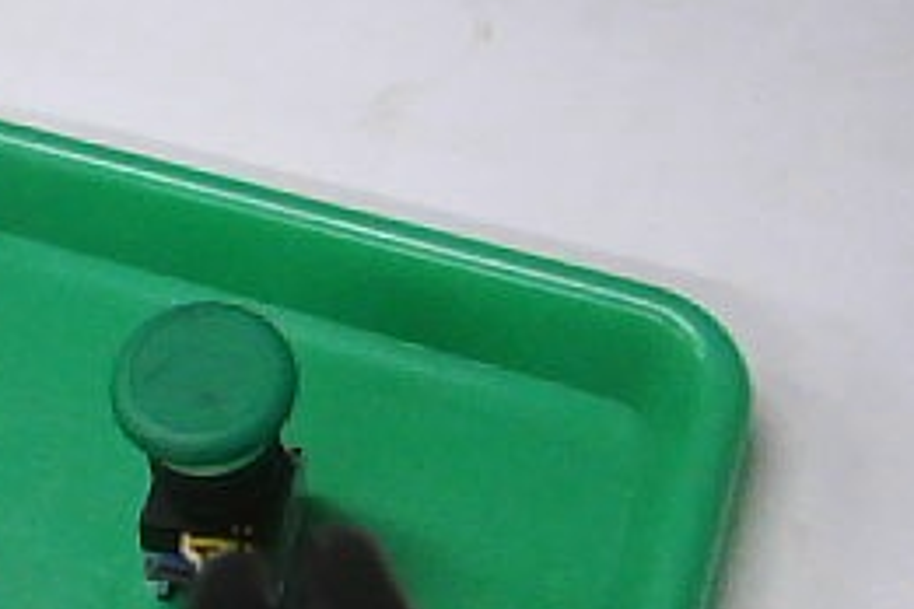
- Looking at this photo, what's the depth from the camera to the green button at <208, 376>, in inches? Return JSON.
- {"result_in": 13.6}
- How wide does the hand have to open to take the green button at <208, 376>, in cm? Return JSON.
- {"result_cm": 3.6}
